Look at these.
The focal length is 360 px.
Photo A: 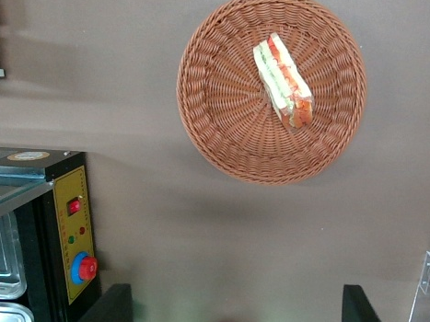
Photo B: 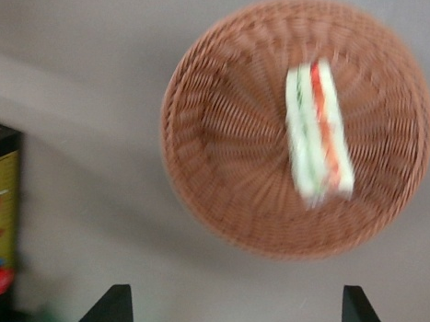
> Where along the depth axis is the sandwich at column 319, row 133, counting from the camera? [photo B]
34.2 centimeters
